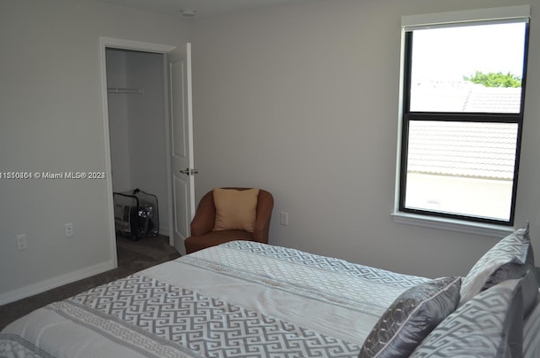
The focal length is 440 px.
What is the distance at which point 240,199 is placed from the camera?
3.82 metres

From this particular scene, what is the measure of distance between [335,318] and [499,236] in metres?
1.84

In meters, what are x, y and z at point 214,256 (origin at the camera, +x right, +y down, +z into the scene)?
(-0.31, 0.43, 2.44)

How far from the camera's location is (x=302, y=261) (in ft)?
7.69

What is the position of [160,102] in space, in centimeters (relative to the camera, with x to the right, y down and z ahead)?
(-121, -85, 484)

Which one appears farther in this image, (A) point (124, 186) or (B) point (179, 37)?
(A) point (124, 186)

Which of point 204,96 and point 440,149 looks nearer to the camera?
point 440,149

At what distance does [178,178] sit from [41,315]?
2.50 meters

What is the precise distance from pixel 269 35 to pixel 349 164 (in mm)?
1351

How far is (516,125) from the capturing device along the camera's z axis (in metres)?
2.91

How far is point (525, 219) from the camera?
9.54 feet

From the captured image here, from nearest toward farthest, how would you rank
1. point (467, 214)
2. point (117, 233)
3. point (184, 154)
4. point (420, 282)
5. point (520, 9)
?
point (420, 282) → point (520, 9) → point (467, 214) → point (184, 154) → point (117, 233)

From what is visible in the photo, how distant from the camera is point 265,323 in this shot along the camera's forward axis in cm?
169

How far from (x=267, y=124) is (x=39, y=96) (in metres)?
1.85

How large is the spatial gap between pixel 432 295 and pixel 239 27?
3.29 m

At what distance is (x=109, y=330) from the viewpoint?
162cm

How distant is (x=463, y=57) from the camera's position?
3072mm

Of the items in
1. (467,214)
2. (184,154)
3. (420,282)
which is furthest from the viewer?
(184,154)

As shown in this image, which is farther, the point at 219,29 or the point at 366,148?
the point at 219,29

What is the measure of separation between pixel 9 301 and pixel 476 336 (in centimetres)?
339

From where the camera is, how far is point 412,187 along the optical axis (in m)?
3.42

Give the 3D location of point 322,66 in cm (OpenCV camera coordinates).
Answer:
(43, -92, 358)

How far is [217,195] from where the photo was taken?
12.8 ft
